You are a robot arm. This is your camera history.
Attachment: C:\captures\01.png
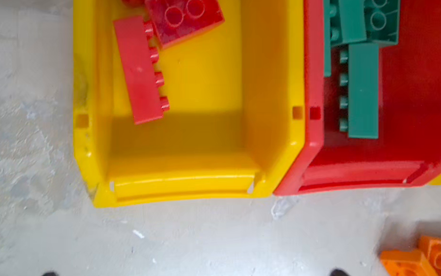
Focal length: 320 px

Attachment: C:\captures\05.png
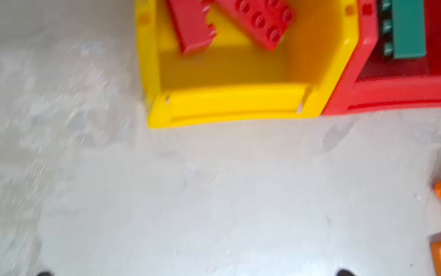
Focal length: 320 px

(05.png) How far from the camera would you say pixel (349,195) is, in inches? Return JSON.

{"answer_in": 10.8}

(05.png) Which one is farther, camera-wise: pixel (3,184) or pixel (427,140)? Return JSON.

{"answer": "pixel (427,140)"}

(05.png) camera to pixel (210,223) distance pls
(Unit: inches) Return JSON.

{"answer_in": 9.9}

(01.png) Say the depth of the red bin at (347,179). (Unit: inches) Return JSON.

{"answer_in": 9.5}

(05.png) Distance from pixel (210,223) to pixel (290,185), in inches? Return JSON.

{"answer_in": 2.7}

